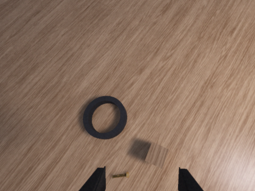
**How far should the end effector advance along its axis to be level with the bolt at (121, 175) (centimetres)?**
about 22.7 centimetres

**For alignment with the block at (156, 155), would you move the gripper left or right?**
right

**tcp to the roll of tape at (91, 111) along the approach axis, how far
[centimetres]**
about 29.2 centimetres

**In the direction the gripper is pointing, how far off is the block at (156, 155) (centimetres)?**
about 20.2 centimetres

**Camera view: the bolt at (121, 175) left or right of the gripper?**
left

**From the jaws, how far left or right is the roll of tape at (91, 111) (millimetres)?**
left: 125 millimetres

